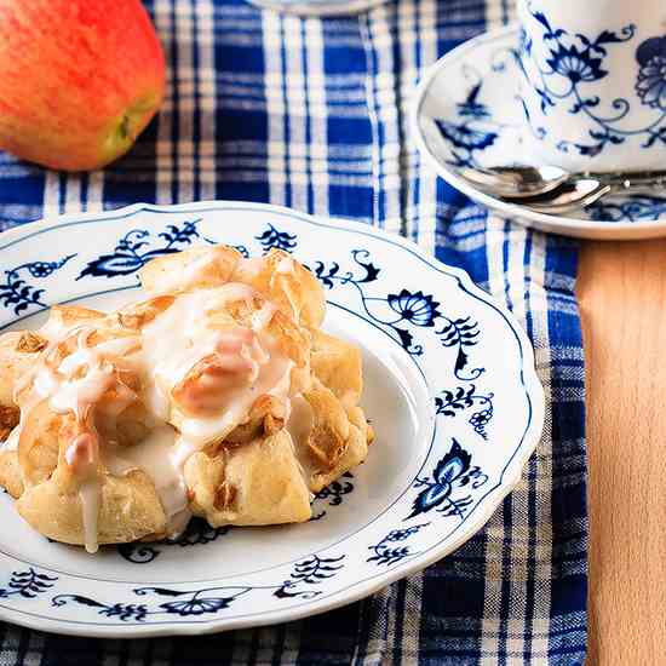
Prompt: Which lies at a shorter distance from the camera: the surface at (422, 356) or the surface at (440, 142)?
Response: The surface at (422, 356).

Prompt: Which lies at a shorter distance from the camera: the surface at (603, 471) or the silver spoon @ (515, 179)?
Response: The surface at (603, 471).

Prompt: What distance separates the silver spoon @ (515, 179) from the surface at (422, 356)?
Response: 0.123 m.

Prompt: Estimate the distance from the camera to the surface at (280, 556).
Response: 0.593 m.

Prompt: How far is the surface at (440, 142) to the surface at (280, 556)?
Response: 0.239 m.

